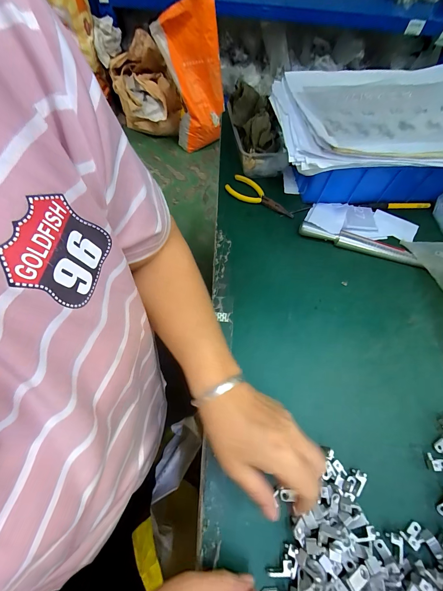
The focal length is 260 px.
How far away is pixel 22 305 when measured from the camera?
139mm

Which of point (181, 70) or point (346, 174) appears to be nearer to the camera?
point (346, 174)

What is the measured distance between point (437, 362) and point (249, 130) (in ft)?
1.502

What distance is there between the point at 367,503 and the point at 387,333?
0.645ft

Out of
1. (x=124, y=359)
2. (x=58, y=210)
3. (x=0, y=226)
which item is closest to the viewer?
(x=0, y=226)

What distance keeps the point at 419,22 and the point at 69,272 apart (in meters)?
1.762

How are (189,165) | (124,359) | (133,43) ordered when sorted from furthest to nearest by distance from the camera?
(133,43)
(189,165)
(124,359)

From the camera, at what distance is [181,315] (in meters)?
0.260

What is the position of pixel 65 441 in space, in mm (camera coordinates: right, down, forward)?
(-112, 105, 184)

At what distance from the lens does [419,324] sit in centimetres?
35.8

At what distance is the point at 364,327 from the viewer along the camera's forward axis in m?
0.353

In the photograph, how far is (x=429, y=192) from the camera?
43.3 centimetres

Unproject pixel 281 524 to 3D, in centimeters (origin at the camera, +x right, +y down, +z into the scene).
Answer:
(6.0, 22.8, 25.5)

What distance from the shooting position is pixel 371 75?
43.7 cm

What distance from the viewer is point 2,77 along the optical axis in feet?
0.365

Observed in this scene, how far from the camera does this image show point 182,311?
262 mm

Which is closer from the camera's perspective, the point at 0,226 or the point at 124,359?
the point at 0,226

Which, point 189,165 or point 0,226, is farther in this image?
point 189,165

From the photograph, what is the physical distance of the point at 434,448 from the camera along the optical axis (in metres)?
0.291

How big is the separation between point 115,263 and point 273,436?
0.186m

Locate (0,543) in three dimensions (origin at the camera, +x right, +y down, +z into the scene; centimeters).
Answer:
(-13.2, 14.7, 15.3)

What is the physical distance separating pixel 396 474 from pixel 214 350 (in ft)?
0.799
